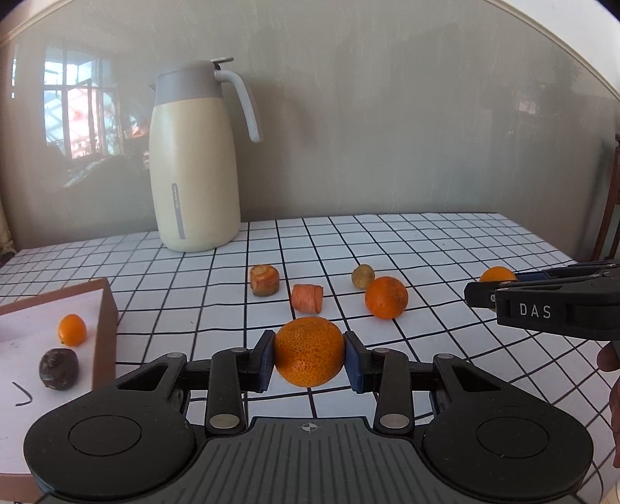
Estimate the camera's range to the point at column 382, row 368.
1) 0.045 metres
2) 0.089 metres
2
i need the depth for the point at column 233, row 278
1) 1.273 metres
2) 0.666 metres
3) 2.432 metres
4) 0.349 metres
4
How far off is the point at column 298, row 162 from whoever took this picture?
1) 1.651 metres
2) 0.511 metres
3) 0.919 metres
2
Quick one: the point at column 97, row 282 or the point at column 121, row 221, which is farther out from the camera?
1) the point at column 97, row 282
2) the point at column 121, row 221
2
